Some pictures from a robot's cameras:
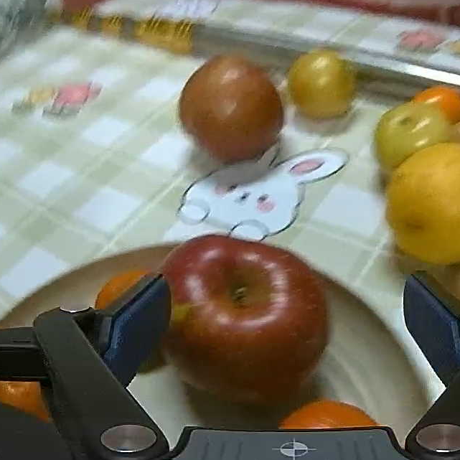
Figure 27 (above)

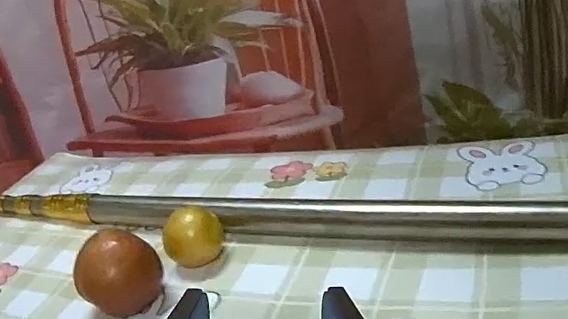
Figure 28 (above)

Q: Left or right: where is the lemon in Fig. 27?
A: right
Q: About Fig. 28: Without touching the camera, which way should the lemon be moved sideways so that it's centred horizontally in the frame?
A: right
